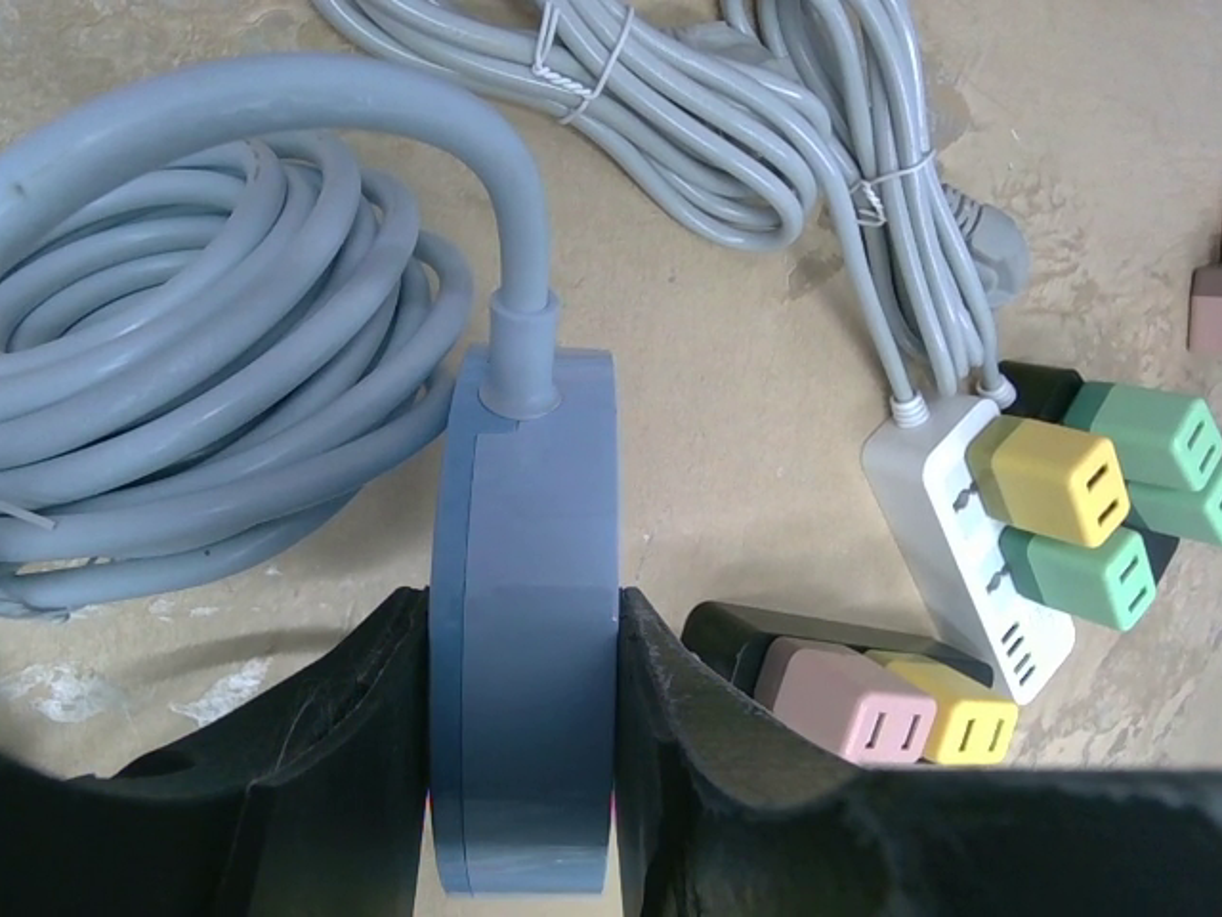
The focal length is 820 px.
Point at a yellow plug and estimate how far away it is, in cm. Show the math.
Pixel: (1047, 472)
Endpoints: (1034, 531), (1062, 426)
Size in pixels = √((1062 - 1034)² + (531 - 426)²) = 109 px
Actual size ≈ 4.2 cm
Distance = focal length · actual size / size in pixels = 820 · 4.2 / 109 = 31.6 cm
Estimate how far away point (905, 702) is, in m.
0.264
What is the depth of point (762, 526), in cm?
32.2
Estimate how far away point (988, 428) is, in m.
0.323
